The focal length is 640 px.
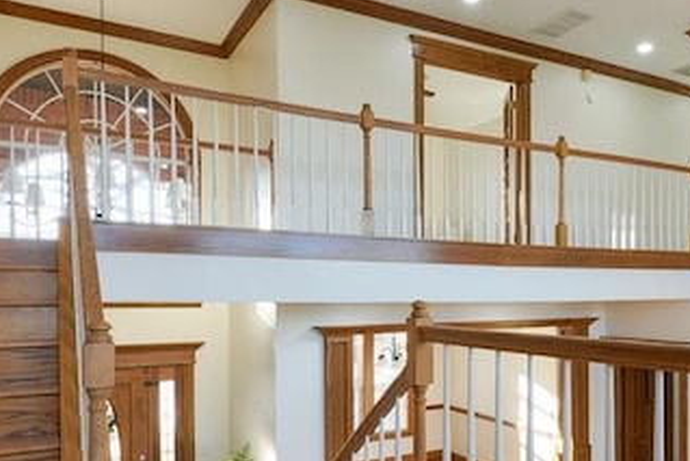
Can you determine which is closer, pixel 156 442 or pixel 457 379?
pixel 156 442

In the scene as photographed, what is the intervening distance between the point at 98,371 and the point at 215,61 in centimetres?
567

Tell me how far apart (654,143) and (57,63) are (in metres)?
6.11

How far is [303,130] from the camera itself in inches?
210

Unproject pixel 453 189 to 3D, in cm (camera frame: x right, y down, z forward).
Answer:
(136, -49, 784)

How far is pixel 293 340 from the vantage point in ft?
17.2

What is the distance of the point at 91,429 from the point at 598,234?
509 cm

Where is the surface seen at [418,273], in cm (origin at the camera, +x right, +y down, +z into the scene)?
(51, 30, 426)

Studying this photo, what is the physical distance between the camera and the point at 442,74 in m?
7.22

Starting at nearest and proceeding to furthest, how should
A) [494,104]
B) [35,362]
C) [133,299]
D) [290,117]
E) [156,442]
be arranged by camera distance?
[35,362] → [133,299] → [290,117] → [156,442] → [494,104]

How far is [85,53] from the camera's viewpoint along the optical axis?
654cm

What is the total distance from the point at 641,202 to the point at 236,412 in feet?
14.6

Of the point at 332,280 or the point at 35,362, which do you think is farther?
the point at 332,280

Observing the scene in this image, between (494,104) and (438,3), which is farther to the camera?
(494,104)

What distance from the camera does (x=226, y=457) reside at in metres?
6.66

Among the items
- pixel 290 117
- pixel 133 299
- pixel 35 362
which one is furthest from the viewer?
pixel 290 117

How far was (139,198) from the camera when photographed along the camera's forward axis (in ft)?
21.4

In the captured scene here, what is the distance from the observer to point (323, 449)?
17.1 feet

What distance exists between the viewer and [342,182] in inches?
210

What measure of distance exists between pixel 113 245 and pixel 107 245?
0.10 ft

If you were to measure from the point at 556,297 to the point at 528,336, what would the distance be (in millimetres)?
3293

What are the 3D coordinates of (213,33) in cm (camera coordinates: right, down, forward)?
(-121, -186, 675)

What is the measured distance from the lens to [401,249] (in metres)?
4.21
